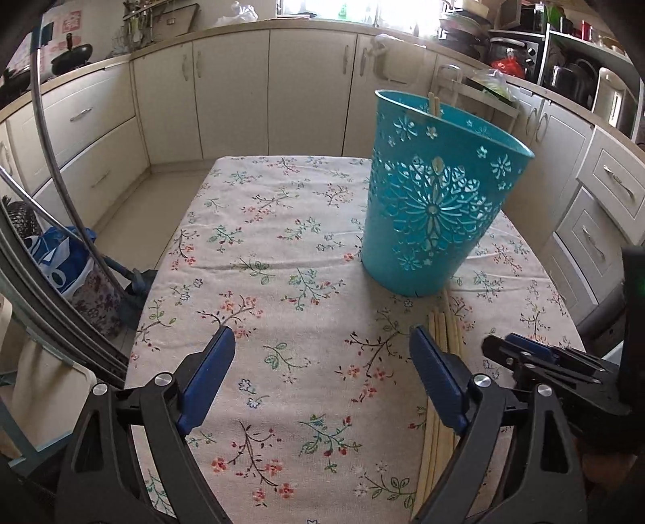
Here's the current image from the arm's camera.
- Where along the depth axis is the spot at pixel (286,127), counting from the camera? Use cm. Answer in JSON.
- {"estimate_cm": 106.1}
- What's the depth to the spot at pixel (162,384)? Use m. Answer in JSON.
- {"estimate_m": 0.064}
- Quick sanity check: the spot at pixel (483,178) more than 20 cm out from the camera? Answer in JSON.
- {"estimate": false}
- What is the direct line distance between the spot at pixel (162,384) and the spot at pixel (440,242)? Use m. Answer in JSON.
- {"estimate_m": 0.184}
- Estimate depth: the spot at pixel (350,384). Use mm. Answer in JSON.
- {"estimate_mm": 163}
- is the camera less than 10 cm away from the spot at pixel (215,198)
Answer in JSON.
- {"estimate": false}
